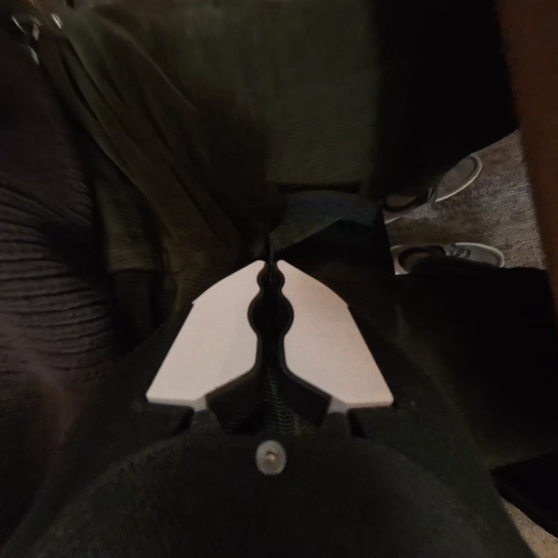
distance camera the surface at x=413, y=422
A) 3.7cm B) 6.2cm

B

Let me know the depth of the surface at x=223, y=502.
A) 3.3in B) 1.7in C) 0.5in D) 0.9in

B

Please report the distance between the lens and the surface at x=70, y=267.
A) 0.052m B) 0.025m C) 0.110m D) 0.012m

C

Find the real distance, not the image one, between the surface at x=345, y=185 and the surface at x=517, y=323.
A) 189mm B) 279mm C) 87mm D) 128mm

A

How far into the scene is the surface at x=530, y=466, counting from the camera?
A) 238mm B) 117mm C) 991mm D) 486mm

D

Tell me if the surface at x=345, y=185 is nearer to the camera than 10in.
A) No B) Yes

B

